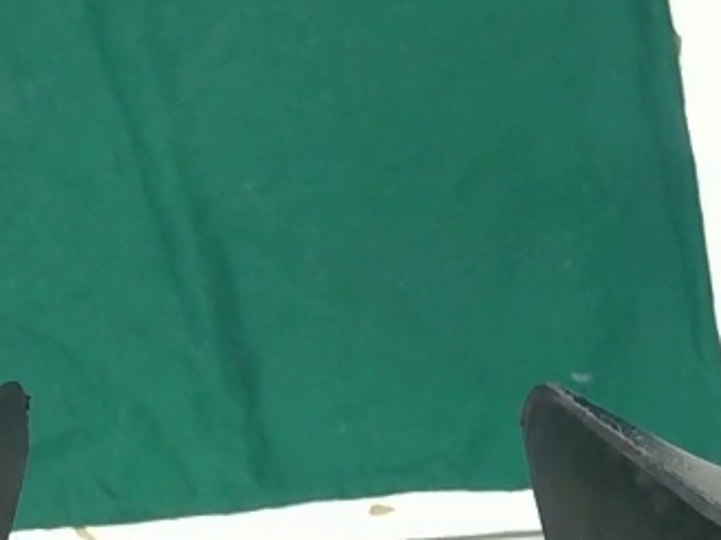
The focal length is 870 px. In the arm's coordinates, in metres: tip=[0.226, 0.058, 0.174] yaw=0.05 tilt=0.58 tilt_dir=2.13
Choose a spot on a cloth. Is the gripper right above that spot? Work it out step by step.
Cloth: at (223, 100)
Where the gripper would land: (425, 177)
Gap right in the picture: about -0.071 m
Gap up in the picture: about 0.023 m
Picture right, in the arm's axes = (cos(yaw), sin(yaw)) = (cos(0.05), sin(0.05)) = (0.999, 0.050)
Picture up, in the arm's axes = (-sin(yaw), cos(yaw)) = (-0.050, 0.999)
Move = gap right * picture right + gap up * picture up = -0.071 * (0.999, 0.050) + 0.023 * (-0.050, 0.999) = (-0.072, 0.019) m
Goal = tip + move = (0.226, 0.058) + (-0.072, 0.019) = (0.154, 0.077) m
Distance to move = sqrt((-0.072)^2 + 0.019^2) = 0.074 m
Lined up (within 0.02 m)? 0.074 >= 0.02, so no
